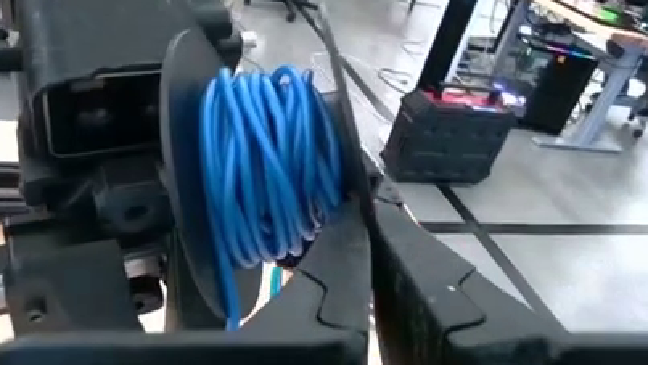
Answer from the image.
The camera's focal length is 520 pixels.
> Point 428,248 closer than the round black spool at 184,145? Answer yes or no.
yes
